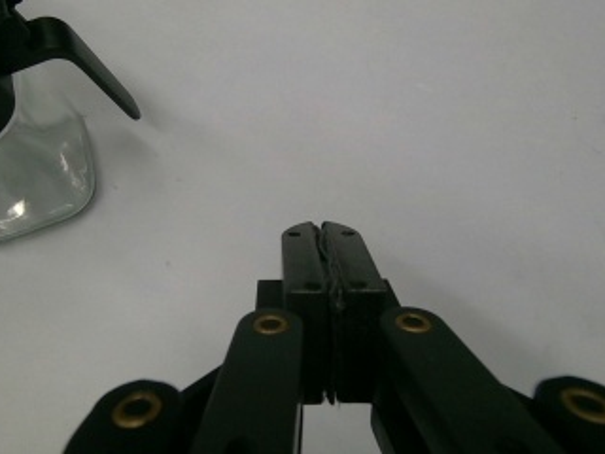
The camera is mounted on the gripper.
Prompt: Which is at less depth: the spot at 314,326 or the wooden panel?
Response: No wooden panel in this image

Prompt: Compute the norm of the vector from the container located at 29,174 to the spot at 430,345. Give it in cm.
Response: 22.7 cm

